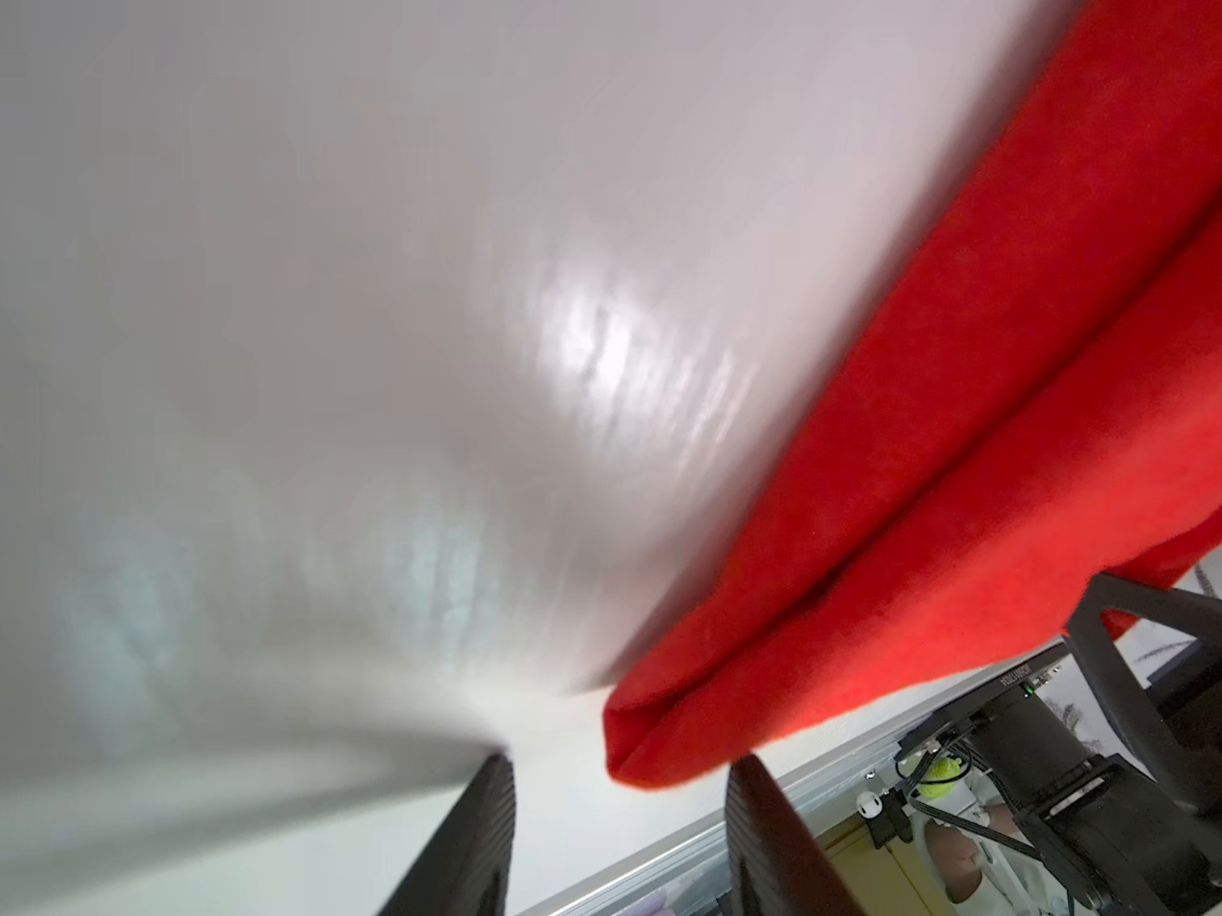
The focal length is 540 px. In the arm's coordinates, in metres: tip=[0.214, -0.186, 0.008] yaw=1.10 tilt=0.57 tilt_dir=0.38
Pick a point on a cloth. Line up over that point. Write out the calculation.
Cloth: at (1177, 360)
Going straight down, the gripper lands at: (594, 776)
Gap right in the image ≈ 0.062 m
Gap up in the image ≈ 0.071 m
Image right, in the arm's axes = (cos(yaw), sin(yaw)) = (cos(1.10), sin(1.10)) = (0.454, 0.891)
Image up, in the arm's axes = (-sin(yaw), cos(yaw)) = (-0.891, 0.454)
Move = gap right × image right + gap up × image up = 0.062 × (0.454, 0.891) + 0.071 × (-0.891, 0.454) = (-0.035, 0.087) m
New position = tip + move = (0.214, -0.186) + (-0.035, 0.087) = (0.179, -0.099) m
Length of the move = √((-0.035)² + 0.087²) = 0.094 m
Lined up before the move (within 0.02 m)? 0.094 ≥ 0.02, so no
